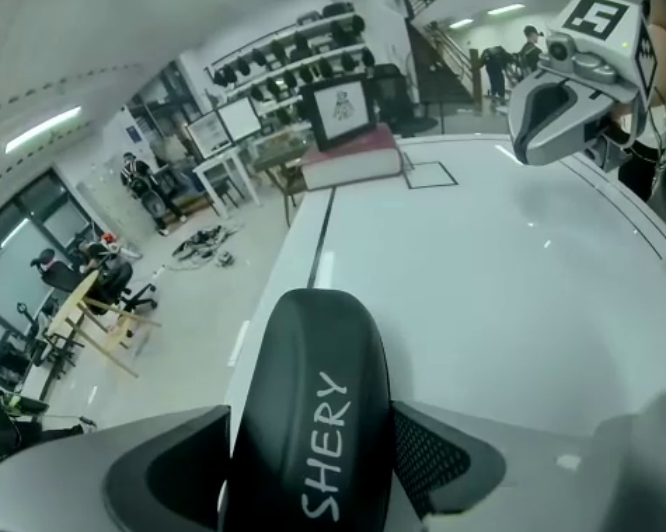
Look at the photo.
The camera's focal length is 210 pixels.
Measured from the camera, the farther of the spot at pixel (384, 308) and the spot at pixel (289, 324) is the spot at pixel (384, 308).
The distance between the lens and the spot at pixel (146, 402) is 952 mm.
Seen from the camera, the spot at pixel (376, 252) lies at a depth of 206 mm.
The z-distance from the camera to the spot at pixel (335, 405) is 78 mm.
In the real scene, the spot at pixel (404, 191) and the spot at pixel (412, 378) are separated by 246 mm, point to point.
Along the camera's viewing axis, the spot at pixel (412, 378) is 115 mm out.
The depth of the spot at pixel (404, 191) is 285 mm.
